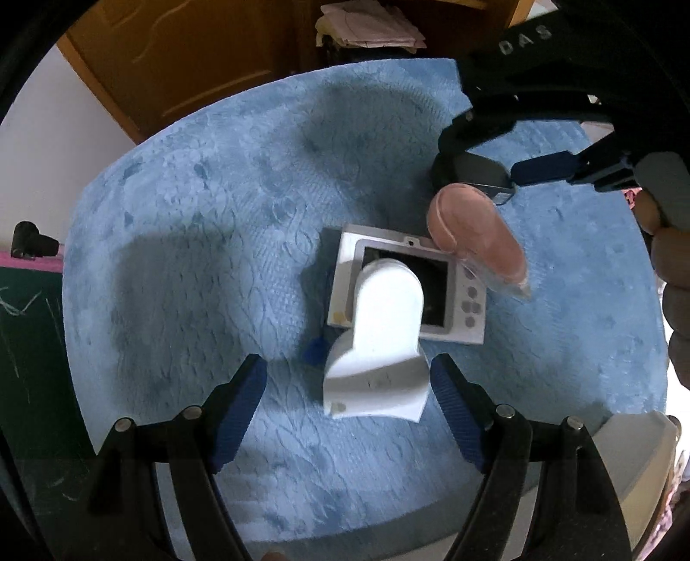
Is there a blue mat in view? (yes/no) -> Yes
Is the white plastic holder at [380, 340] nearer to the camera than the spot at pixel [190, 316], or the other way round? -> The white plastic holder at [380, 340]
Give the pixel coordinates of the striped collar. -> I can't answer that: there isn't a striped collar in the photo.
